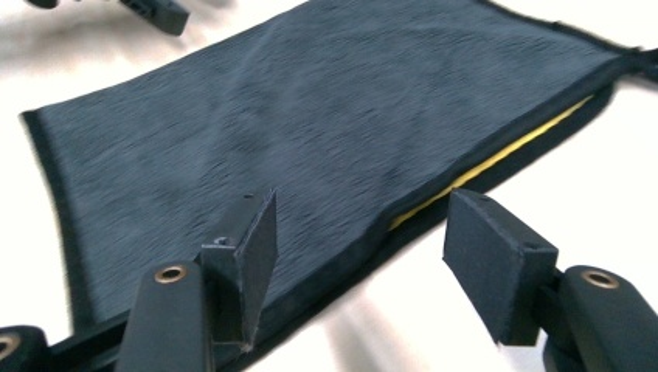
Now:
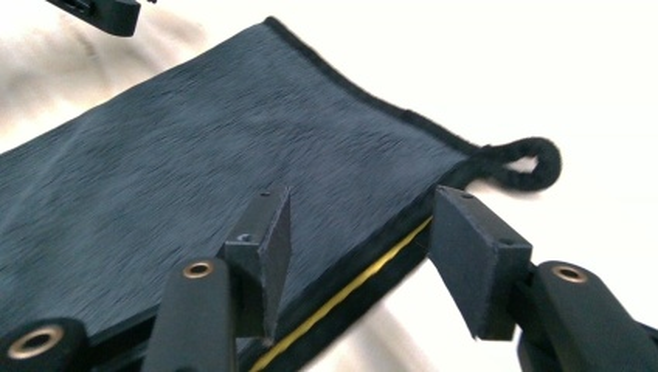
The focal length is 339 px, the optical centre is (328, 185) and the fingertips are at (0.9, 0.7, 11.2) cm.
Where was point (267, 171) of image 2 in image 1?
[433, 65]
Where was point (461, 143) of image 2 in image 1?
[609, 46]
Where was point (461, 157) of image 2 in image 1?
[612, 55]
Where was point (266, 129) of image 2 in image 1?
[429, 33]
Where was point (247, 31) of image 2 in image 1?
out of view
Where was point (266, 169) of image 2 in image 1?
[434, 62]
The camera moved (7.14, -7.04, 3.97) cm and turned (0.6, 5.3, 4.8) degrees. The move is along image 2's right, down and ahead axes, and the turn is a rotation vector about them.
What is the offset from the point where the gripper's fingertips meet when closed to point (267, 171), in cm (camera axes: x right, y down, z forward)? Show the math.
Match in image 1: (433, 65)
Lens distortion: small
Without the rotation = (433, 65) rotated by (-0.6, -5.3, -4.8) degrees = (389, 65)
Parallax in x = 389 − 267 = 122 px
Pixels from centre = 389 − 328 = 61 px
Depth = (focal length × move right − pixels from centre × move ahead) / parallax = (339 × 7.14 − 61 × 3.97) / 122 = (2420.46 − 242.17) / 122 = 2178.29 / 122 = 17.9 cm
Right of the camera = (x − centre x) × depth / focal length = (267 − 328) × 17.9 / 339 = -3.2 cm
Down from the camera = (y − centre y) × depth / focal length = (171 − 185) × 17.9 / 339 = -0.7 cm
Offset = (right, down, depth) − fingertips = (-3.2, -0.7, 17.9) − (0.9, 0.7, 11.2) = (-4.1, -1.4, 6.7) cm
Between the fingers? no
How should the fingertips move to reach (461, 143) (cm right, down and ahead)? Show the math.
Match in image 1: (609, 46)
Lens distortion: small
Without the rotation = (609, 46) rotated by (-0.6, -5.3, -4.8) degrees = (547, 39)
Parallax in y = 39 − 143 = -104 px
Pixels from centre = 39 − 185 = -146 px
Depth = (focal length × move down − pixels from centre × move ahead) / parallax = (339 × (-7.04) − (-146) × 3.97) / (-104) = (-2386.56 − (-579.62)) / (-104) = -1806.94 / (-104) = 17.4 cm
Right of the camera = (x − centre x) × depth / focal length = (461 − 328) × 17.4 / 339 = 6.8 cm
Down from the camera = (y − centre y) × depth / focal length = (143 − 185) × 17.4 / 339 = -2.2 cm
Offset = (right, down, depth) − fingertips = (6.8, -2.2, 17.4) − (0.9, 0.7, 11.2) = (5.9, -2.9, 6.2) cm
Between the fingers? no
